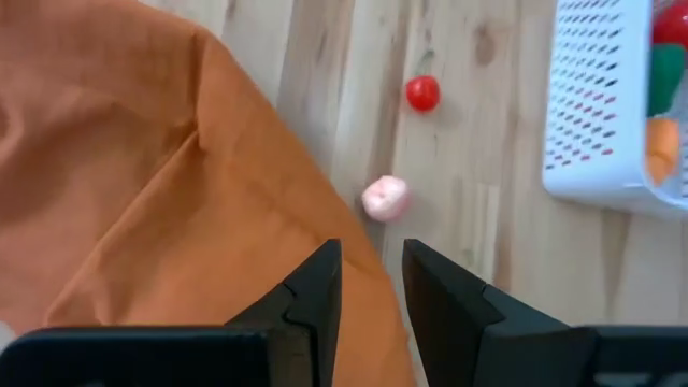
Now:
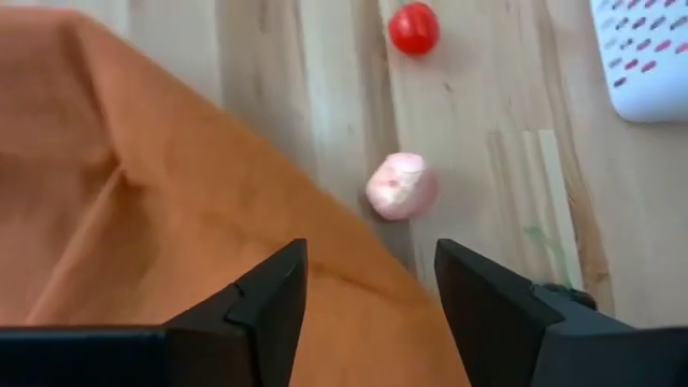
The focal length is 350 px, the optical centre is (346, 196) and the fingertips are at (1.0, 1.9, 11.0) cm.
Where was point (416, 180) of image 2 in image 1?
[398, 197]
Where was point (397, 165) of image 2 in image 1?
[387, 184]
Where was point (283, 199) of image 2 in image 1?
[308, 189]
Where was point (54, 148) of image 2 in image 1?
[154, 109]
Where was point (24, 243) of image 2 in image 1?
[119, 170]
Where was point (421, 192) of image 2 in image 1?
[399, 206]
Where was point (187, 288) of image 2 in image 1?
[223, 231]
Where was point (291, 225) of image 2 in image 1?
[309, 208]
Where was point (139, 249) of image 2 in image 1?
[195, 195]
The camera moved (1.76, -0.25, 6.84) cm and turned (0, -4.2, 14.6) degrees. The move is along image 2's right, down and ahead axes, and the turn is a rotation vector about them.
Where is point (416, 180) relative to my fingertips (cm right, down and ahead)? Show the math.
Same point in image 1: (398, 197)
Lens distortion: small
Without the rotation = (398, 197) rotated by (0, 4.2, -14.6) degrees = (423, 180)
Disparity in x = 423 − 416 = 7 px, too small to triangulate
Estimated depth ≈ 15.4 cm
Right of the camera = (x − centre x) × depth ÷ focal length = (416 − 346) × 15.4 ÷ 350 = 3.1 cm
Down from the camera = (y − centre y) × depth ÷ focal length = (180 − 196) × 15.4 ÷ 350 = -0.7 cm
From the fingertips = (right, down, depth) − fingertips = (3.1, -0.7, 15.4) − (1.0, 1.9, 11.0) = (2.1, -2.6, 4.4) cm
Is that point where the fingertips would close? no
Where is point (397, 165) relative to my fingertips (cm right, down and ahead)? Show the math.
Same point in image 1: (387, 184)
Lens distortion: small
Without the rotation = (387, 184) rotated by (0, 4.2, -14.6) degrees = (409, 171)
Disparity in x = 409 − 397 = 12 px
Pixels from centre = 409 − 346 = 63 px
Depth = (focal length × move right − pixels from centre × move ahead) ÷ disparity = (350 × 1.76 − 63 × 6.84) ÷ 12 = (616 − 430.92) ÷ 12 = 185.08 ÷ 12 = 15.4 cm
Right of the camera = (x − centre x) × depth ÷ focal length = (397 − 346) × 15.4 ÷ 350 = 2.2 cm
Down from the camera = (y − centre y) × depth ÷ focal length = (165 − 196) × 15.4 ÷ 350 = -1.4 cm
From the fingertips = (right, down, depth) − fingertips = (2.2, -1.4, 15.4) − (1.0, 1.9, 11.0) = (1.2, -3.3, 4.4) cm
Is that point where the fingertips would close? no
